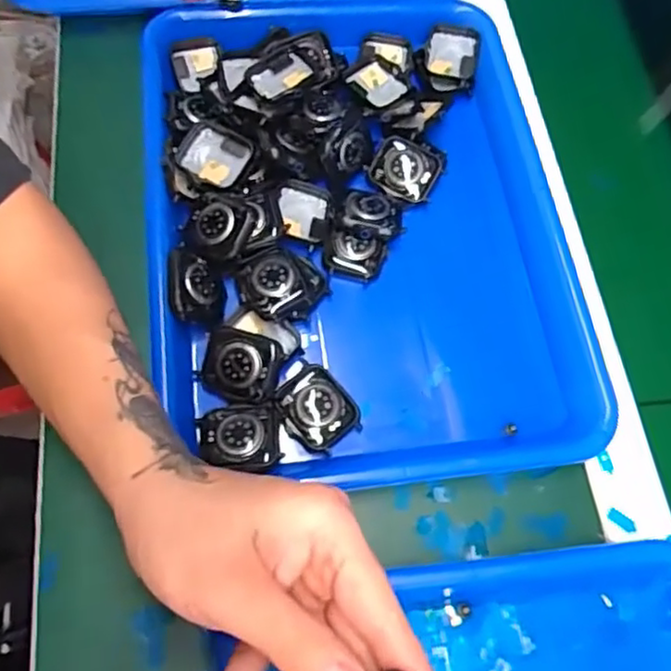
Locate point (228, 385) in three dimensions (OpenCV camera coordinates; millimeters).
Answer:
(-59, 27, 356)

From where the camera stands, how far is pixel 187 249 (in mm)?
372

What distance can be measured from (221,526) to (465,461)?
152 mm

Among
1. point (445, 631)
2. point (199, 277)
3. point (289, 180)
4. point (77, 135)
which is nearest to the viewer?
point (445, 631)

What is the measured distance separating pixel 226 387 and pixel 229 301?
0.060m

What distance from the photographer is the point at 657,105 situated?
0.833 meters

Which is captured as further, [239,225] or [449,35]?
[449,35]

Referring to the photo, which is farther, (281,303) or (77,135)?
(77,135)

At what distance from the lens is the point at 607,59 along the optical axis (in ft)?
2.565

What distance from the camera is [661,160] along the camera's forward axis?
88.0 centimetres

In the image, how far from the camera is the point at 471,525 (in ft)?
1.185

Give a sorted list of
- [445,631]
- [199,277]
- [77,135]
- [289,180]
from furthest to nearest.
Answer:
[77,135] → [289,180] → [199,277] → [445,631]

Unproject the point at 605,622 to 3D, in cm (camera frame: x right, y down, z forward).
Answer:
(13.7, 14.5, 34.4)

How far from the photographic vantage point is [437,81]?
44.8 centimetres

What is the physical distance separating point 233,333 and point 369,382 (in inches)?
3.27

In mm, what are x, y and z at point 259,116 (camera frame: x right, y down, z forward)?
(-48, -137, 397)

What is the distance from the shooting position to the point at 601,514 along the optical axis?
1.218ft

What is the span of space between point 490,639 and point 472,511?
0.062 metres

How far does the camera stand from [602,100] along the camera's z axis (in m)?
0.827

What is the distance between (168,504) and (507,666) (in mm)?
195

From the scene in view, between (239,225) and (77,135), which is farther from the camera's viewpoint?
(77,135)

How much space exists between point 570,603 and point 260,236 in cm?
25.8

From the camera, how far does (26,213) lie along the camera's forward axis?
327mm
